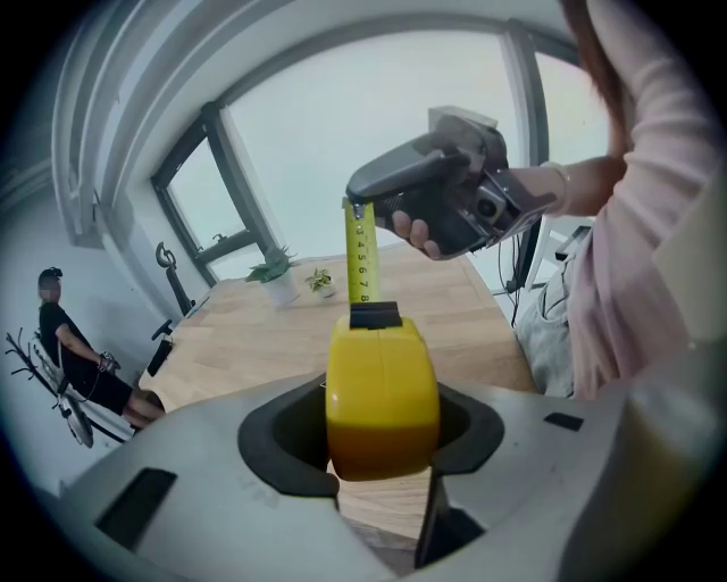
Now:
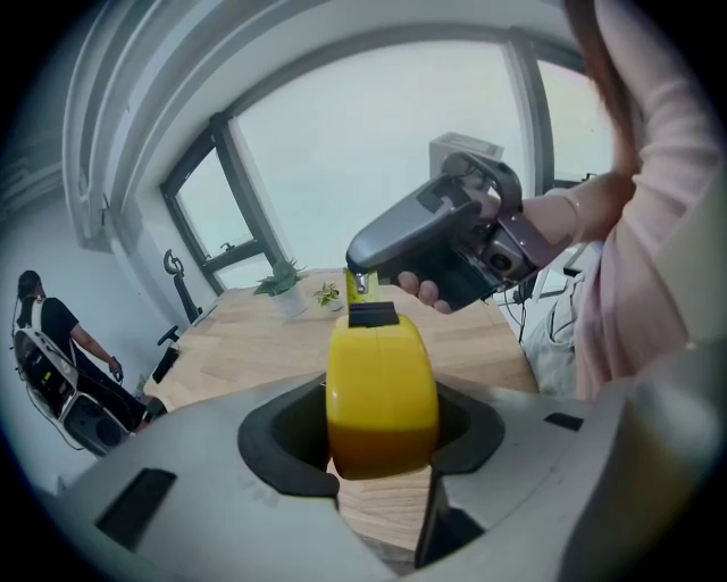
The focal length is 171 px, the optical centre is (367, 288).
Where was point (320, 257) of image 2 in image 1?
[313, 247]
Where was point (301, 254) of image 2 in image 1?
[293, 241]
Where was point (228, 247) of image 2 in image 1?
[221, 238]
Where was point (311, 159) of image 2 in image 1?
[304, 147]
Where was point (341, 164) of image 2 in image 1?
[334, 151]
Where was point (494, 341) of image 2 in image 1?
[486, 325]
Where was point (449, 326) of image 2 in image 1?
[441, 309]
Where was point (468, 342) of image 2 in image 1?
[460, 325]
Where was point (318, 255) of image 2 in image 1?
[311, 245]
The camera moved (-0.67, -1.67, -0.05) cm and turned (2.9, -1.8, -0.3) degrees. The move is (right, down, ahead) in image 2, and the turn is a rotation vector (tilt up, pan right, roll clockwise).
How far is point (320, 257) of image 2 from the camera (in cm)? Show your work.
Match in image 1: (313, 247)
Lens distortion: small
Without the rotation = (313, 247) rotated by (-2.9, 1.8, 0.3) degrees = (320, 256)
Parallax in y = 256 - 257 = -1 px, too small to triangulate
Depth by eye ≈ 113.2 cm
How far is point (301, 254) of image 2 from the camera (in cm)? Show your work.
Match in image 1: (293, 241)
Lens distortion: small
Without the rotation = (293, 241) rotated by (-2.9, 1.8, 0.3) degrees = (300, 250)
Parallax in y = 250 - 254 = -4 px, too small to triangulate
Depth by eye ≈ 114.4 cm
